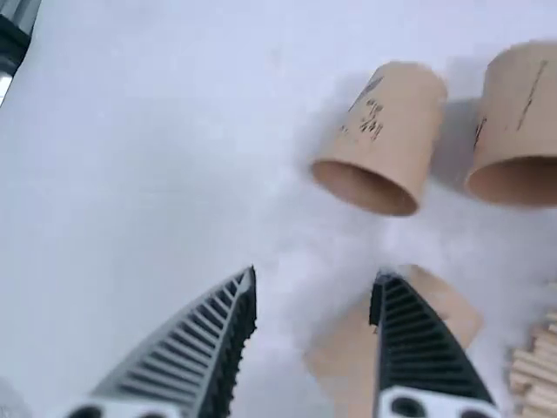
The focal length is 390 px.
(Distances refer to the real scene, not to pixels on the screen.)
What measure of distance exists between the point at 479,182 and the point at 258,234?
5.71 inches

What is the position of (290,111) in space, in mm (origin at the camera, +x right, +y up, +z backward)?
(15, 68, -291)

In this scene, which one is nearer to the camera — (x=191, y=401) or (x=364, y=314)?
(x=191, y=401)

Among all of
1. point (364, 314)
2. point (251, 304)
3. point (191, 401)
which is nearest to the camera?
point (191, 401)

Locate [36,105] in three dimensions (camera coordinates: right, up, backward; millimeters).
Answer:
(-199, 83, -338)

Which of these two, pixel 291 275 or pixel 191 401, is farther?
pixel 291 275

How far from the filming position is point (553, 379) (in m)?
0.217

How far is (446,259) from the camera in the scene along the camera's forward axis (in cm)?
24.7

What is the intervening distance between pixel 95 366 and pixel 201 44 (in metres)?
0.257

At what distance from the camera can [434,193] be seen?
25.7cm

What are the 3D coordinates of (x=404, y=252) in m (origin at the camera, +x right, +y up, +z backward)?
(0.086, -0.031, -0.254)

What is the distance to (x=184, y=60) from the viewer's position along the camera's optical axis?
0.317 m

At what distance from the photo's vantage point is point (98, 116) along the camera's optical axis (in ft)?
1.061

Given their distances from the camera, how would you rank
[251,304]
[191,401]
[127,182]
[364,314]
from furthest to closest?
[127,182] > [364,314] > [251,304] > [191,401]

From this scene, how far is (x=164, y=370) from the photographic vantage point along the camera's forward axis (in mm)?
90

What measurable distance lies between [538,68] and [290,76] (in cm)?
15.7

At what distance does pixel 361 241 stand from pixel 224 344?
0.176 m

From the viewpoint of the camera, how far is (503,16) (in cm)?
27.1

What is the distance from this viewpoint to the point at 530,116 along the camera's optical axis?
7.89 inches

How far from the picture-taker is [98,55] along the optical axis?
334 mm

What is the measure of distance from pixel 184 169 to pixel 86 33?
15.6 cm

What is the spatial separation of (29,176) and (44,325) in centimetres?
12.1

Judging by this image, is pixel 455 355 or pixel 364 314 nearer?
pixel 455 355
